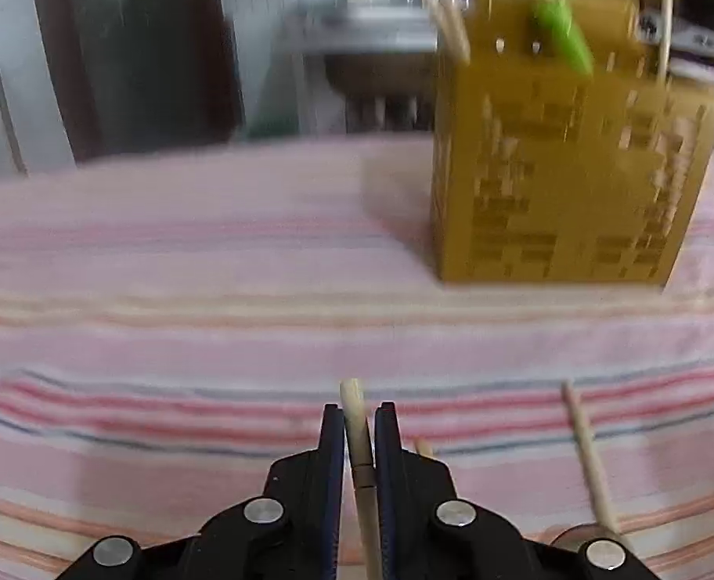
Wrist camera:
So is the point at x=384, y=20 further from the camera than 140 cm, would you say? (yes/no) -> No.
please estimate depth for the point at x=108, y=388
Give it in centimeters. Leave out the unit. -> 21.1
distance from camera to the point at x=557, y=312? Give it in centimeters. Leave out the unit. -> 24.6
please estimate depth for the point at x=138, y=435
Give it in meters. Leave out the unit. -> 0.193
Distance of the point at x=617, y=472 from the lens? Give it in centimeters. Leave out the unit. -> 17.0
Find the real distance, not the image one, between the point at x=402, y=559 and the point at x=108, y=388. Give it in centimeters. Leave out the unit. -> 19.4
